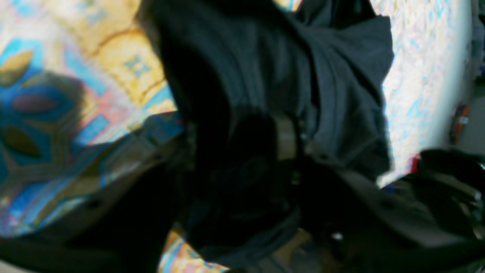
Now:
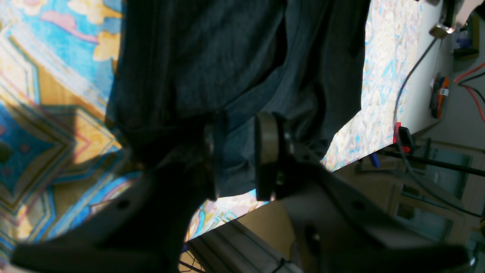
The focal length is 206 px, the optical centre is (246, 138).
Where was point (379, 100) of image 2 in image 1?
[401, 137]
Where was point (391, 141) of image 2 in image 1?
[409, 172]
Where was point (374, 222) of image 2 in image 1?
on the gripper
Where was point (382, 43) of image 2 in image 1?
[410, 87]
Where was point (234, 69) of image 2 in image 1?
hidden
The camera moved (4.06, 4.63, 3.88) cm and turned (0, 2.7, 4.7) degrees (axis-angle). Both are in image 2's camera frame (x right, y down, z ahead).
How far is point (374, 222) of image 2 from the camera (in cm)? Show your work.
In image 1: it moves with the camera, so can't triangulate
Depth ~ 5.6 cm
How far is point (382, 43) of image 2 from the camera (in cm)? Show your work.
In image 1: (410, 87)
Lens distortion: small
Without the rotation = (410, 87) rotated by (0, -2.7, -4.7) degrees = (390, 76)
Parallax in y = 76 - 43 = 33 px
Pixels from centre = 76 - 138 = -62 px
Depth = (focal length * move down - pixels from centre * move ahead) / parallax = (206 * 4.63 - (-62) * 3.88) / 33 = (953.78 - (-240.56)) / 33 = 1194.34 / 33 = 36.2 cm
